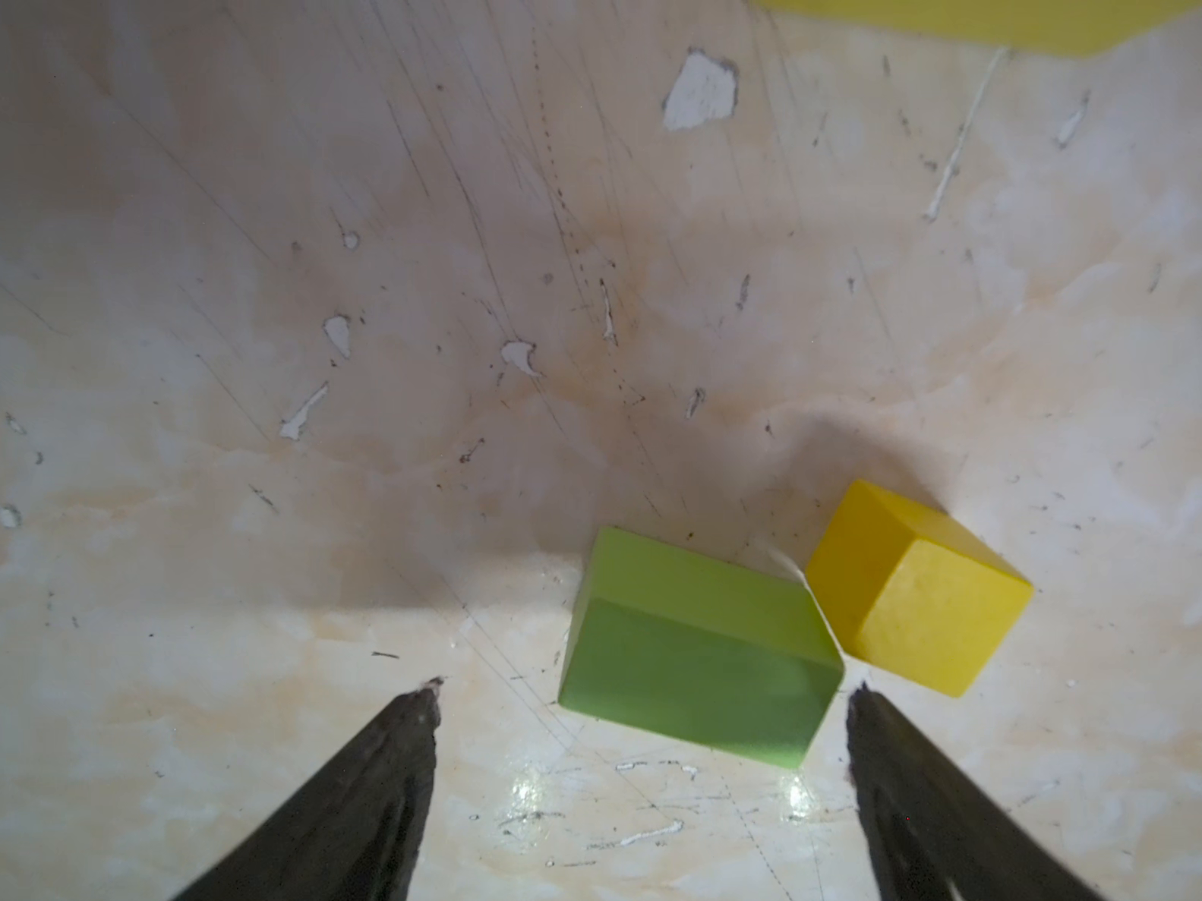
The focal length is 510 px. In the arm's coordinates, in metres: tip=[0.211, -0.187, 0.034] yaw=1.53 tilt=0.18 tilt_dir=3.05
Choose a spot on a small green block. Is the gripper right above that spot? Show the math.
Small green block: pixel (692, 646)
Where the gripper would land: (631, 716)
Error right in the picture ≈ 0.011 m
Error up in the picture ≈ 0.015 m
Picture right, in the arm's axes = (cos(yaw), sin(yaw)) = (cos(1.53), sin(1.53)) = (0.041, 0.999)
Picture up, in the arm's axes = (-sin(yaw), cos(yaw)) = (-0.999, 0.041)
Move = error right × picture right + error up × picture up = 0.011 × (0.041, 0.999) + 0.015 × (-0.999, 0.041) = (-0.015, 0.012) m
Target = tip + move = (0.211, -0.187) + (-0.015, 0.012) = (0.196, -0.175) m
Distance to move = √((-0.015)² + 0.012²) = 0.019 m
Lined up (within 0.02 m)? 0.019 < 0.02, so yes
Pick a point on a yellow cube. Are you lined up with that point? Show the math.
Yellow cube: pixel (915, 590)
Where the gripper would land: (631, 716)
Error right in the picture ≈ 0.050 m
Error up in the picture ≈ 0.026 m
Picture right, in the arm's axes = (cos(yaw), sin(yaw)) = (cos(1.53), sin(1.53)) = (0.041, 0.999)
Picture up, in the arm's axes = (-sin(yaw), cos(yaw)) = (-0.999, 0.041)
Move = error right × picture right + error up × picture up = 0.050 × (0.041, 0.999) + 0.026 × (-0.999, 0.041) = (-0.024, 0.051) m
Target = tip + move = (0.211, -0.187) + (-0.024, 0.051) = (0.187, -0.136) m
Distance to move = √((-0.024)² + 0.051²) = 0.056 m
Lined up (within 0.02 m)? 0.056 ≥ 0.02, so no
